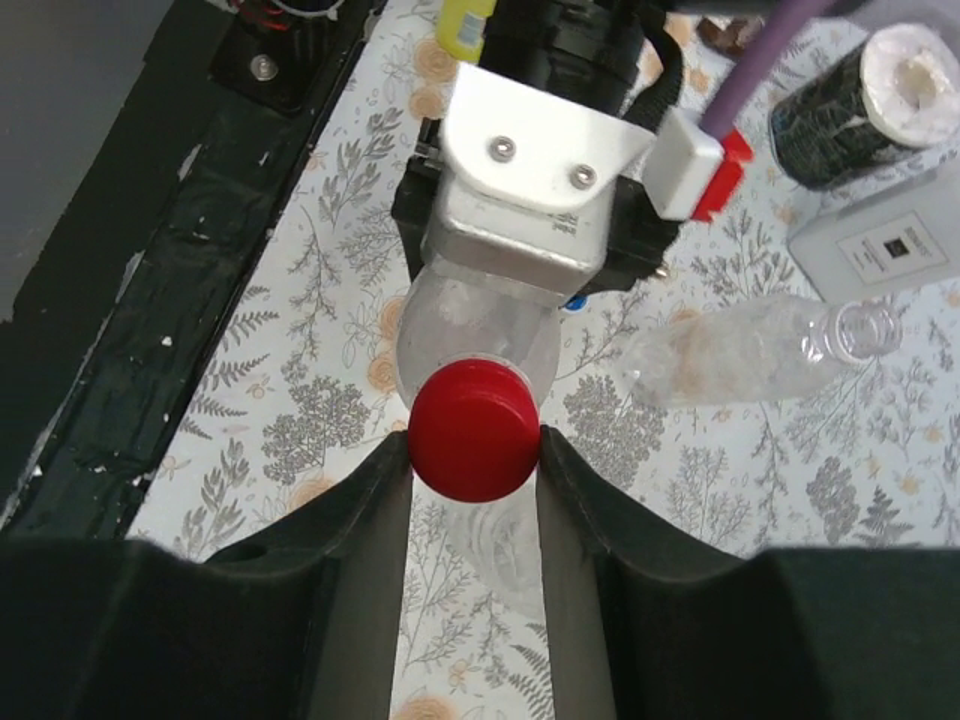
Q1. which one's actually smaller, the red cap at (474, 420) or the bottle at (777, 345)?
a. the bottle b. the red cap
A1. b

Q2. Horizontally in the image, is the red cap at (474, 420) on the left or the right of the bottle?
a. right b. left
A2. b

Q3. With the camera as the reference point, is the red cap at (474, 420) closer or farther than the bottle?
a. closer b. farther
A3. a

